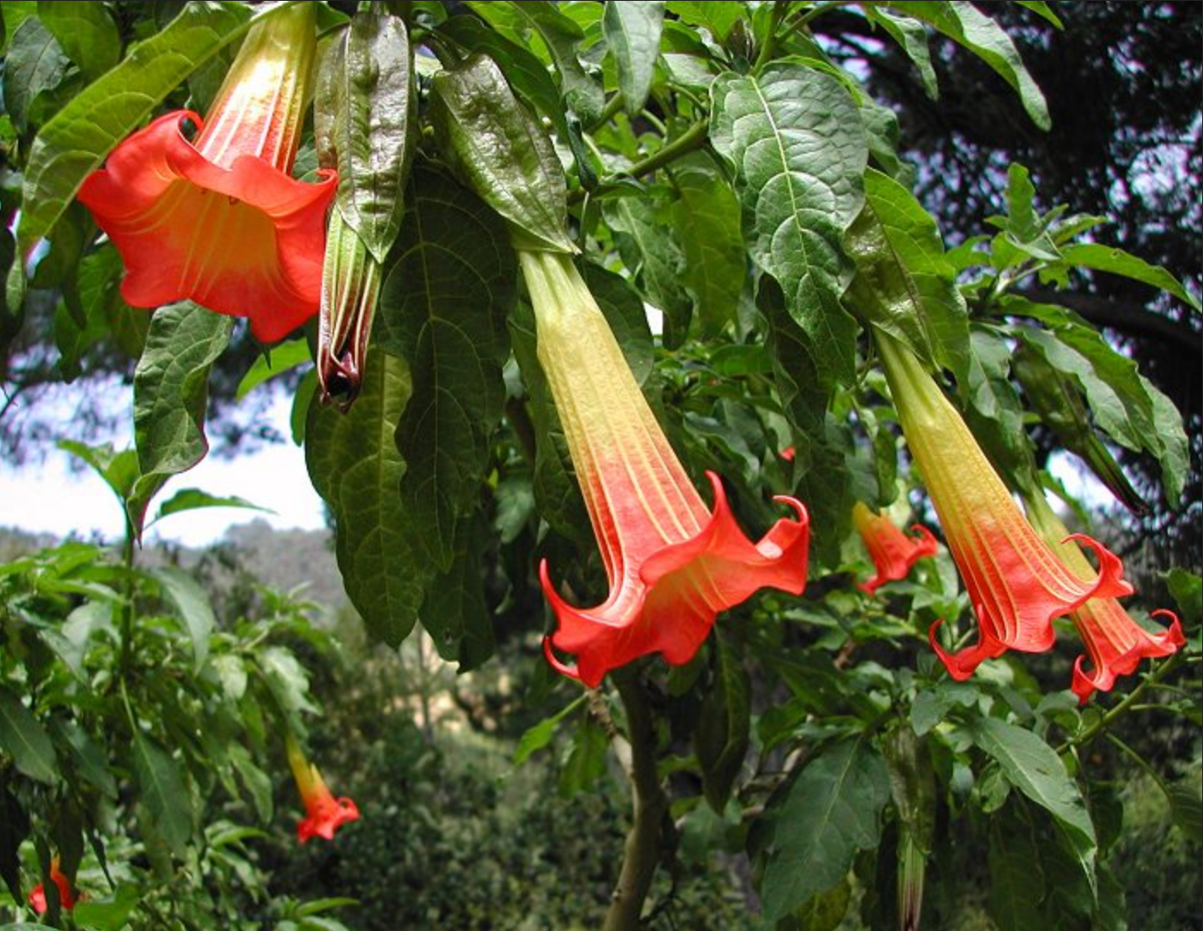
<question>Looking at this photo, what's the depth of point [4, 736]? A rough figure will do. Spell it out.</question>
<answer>one hundred thirteen centimetres</answer>
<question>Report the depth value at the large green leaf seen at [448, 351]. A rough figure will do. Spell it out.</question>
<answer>seventy-six centimetres</answer>
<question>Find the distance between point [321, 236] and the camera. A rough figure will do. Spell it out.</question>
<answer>seventy centimetres</answer>
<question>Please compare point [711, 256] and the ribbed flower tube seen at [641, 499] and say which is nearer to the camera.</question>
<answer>the ribbed flower tube seen at [641, 499]</answer>
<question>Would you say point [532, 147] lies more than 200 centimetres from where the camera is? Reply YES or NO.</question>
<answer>NO</answer>
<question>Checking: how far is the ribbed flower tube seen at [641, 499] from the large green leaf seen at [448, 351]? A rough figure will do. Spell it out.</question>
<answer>twelve centimetres</answer>
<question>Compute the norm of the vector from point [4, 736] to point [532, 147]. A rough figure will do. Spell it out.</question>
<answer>fifty-nine centimetres</answer>
